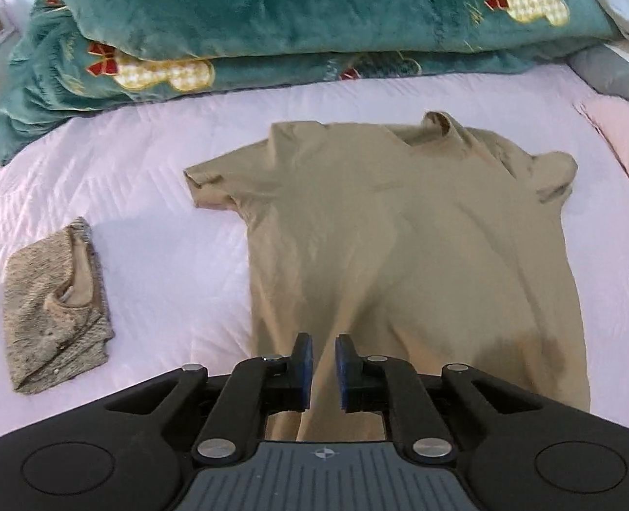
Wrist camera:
1. Find the depth of the spot at [525, 190]. Answer in centimeters. Roughly is fine. Just the number.
53
2. Find the depth of the spot at [601, 82]. Answer in centimeters. Roughly is fine. Just the number.
70
3. Find the depth of the spot at [178, 225]. Answer in centimeters. Roughly is fine. Just the number.
52
4. Find the depth of the spot at [400, 114]. Answer in centimeters. Roughly is fine. Just the number.
65
5. Find the depth of the spot at [143, 280]. Answer in centimeters. Roughly is fine. Just the number.
48
6. Find the depth of the spot at [271, 226]. Answer in centimeters. Roughly is fine. Just the number.
50
7. what is distance of the spot at [231, 152] to the camera
Answer in centimeters. Roughly is fine. Just the number.
60
